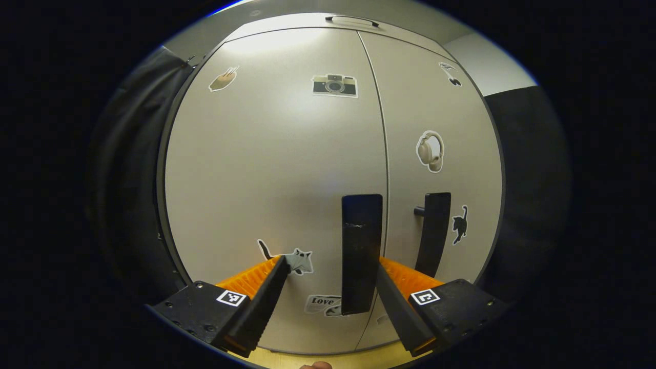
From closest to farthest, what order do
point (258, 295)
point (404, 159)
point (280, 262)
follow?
point (258, 295) < point (280, 262) < point (404, 159)

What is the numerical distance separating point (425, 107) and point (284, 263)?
255mm

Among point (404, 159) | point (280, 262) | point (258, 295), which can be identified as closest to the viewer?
point (258, 295)

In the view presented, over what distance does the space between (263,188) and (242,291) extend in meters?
0.101

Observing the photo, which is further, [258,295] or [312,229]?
[312,229]

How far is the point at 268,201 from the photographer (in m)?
0.142

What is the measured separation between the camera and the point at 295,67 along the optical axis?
144mm

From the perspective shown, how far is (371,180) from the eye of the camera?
147mm

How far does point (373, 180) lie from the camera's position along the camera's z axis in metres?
0.148

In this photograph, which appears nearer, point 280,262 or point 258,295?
point 258,295

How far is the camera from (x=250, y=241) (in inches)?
5.57

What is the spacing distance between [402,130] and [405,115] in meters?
0.026

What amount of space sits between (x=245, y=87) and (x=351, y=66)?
13.3cm

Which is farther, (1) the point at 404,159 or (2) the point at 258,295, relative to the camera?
(1) the point at 404,159

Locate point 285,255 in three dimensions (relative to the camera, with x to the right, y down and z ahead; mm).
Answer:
(-39, 75, 143)

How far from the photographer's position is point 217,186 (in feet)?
0.459

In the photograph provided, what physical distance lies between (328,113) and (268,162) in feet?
0.260

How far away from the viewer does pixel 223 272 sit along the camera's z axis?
14.0cm

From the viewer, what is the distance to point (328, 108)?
145 mm

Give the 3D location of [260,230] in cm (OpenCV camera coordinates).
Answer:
(-6.2, 4.6, 14.2)

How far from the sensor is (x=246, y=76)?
14.1 centimetres

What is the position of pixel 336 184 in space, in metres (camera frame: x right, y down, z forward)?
(0.010, -0.004, 0.145)

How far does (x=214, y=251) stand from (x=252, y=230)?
0.065 m
